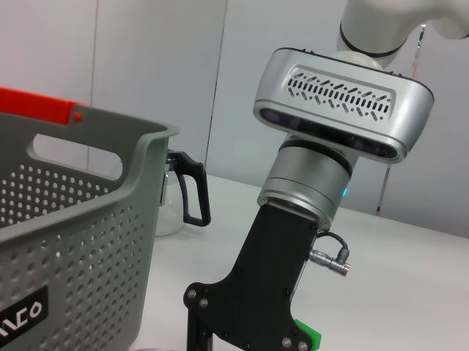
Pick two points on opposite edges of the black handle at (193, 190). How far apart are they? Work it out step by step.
Actual size ≈ 11.2 cm
Edges: (184, 152), (202, 226)
Size in the image = √((202 - 184)² + (226 - 152)²) = 76 px
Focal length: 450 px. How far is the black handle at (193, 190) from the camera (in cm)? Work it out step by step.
Distance from the camera = focal length · actual size / size in the image = 450 · 11.2 / 76 = 66.3 cm
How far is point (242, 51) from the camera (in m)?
0.959
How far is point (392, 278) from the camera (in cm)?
61.9
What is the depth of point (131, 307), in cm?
36.3
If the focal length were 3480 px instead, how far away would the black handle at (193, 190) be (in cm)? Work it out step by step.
Distance from the camera = focal length · actual size / size in the image = 3480 · 11.2 / 76 = 512.8 cm
